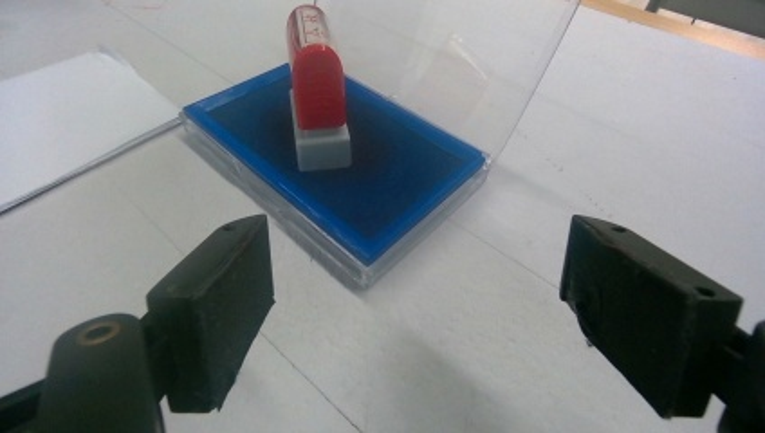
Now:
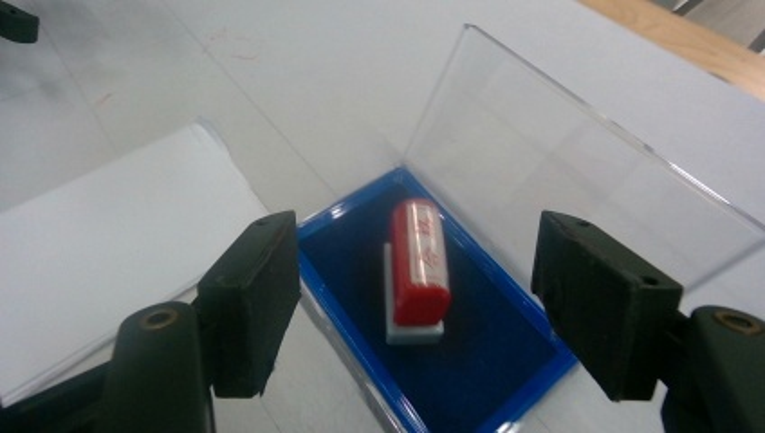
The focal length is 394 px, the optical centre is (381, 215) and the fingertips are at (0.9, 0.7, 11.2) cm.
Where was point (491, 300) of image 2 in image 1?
[398, 132]
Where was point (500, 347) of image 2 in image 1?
[410, 162]
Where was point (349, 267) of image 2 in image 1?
[258, 124]
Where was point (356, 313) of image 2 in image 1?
[271, 156]
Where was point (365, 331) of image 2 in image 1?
[278, 164]
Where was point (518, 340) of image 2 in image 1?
[426, 156]
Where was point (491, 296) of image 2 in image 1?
[398, 130]
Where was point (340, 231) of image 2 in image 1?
[247, 102]
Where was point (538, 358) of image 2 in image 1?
[446, 167]
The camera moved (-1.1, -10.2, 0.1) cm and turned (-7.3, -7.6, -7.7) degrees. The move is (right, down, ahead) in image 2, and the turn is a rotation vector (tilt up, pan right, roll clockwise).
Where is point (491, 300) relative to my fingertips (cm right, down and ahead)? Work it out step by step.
Match in image 1: (398, 132)
Lens distortion: small
Corrected for the turn = (398, 132) rotated by (7.3, 7.6, 7.7) degrees = (468, 83)
Shift in y = 83 − 300 = -217 px
Pixels from centre = 83 − 215 = -132 px
Depth = (focal length × move down − pixels from centre × move ahead) ÷ shift = (394 × (-10.2) − (-132) × 0.1) ÷ (-217) = (-4018.8 − (-13.2)) ÷ (-217) = -4005.6 ÷ (-217) = 18.5 cm
Right of the camera = (x − centre x) × depth ÷ focal length = (491 − 381) × 18.5 ÷ 394 = 5.2 cm
Down from the camera = (y − centre y) × depth ÷ focal length = (300 − 215) × 18.5 ÷ 394 = 4.0 cm
Offset = (right, down, depth) − fingertips = (5.2, 4.0, 18.5) − (0.9, 0.7, 11.2) = (4.3, 3.3, 7.3) cm
Between the fingers? no
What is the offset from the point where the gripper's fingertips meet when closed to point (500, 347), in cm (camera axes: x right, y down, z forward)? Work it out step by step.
Match in image 1: (410, 162)
Lens distortion: small
Corrected for the turn = (410, 162) rotated by (7.3, 7.6, 7.7) degrees = (475, 116)
Shift in y = 116 − 347 = -231 px
Pixels from centre = 116 − 215 = -99 px
Depth = (focal length × move down − pixels from centre × move ahead) ÷ shift = (394 × (-10.2) − (-99) × 0.1) ÷ (-231) = (-4018.8 − (-9.9)) ÷ (-231) = -4008.9 ÷ (-231) = 17.4 cm
Right of the camera = (x − centre x) × depth ÷ focal length = (500 − 381) × 17.4 ÷ 394 = 5.3 cm
Down from the camera = (y − centre y) × depth ÷ focal length = (347 − 215) × 17.4 ÷ 394 = 5.8 cm
Offset = (right, down, depth) − fingertips = (5.3, 5.8, 17.4) − (0.9, 0.7, 11.2) = (4.4, 5.1, 6.2) cm
Between the fingers? no
